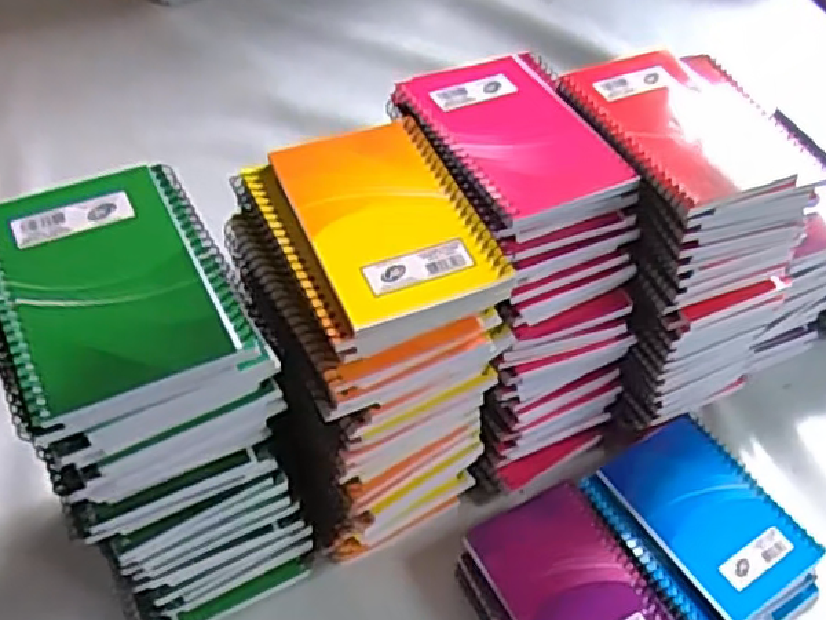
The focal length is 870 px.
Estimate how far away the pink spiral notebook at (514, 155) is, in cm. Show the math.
Edges: (391, 93), (637, 184)
Physical size: about 14.8 cm
Size in pixels = sqrt((637 - 391)^2 + (184 - 93)^2) = 262 px
Depth = focal length * physical size / size in pixels = 870 * 14.8 / 262 = 49.1 cm
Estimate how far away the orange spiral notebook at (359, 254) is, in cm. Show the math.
Edges: (318, 138), (438, 328)
Physical size: about 11.2 cm
Size in pixels = sqrt((438 - 318)^2 + (328 - 138)^2) = 225 px
Depth = focal length * physical size / size in pixels = 870 * 11.2 / 225 = 43.3 cm
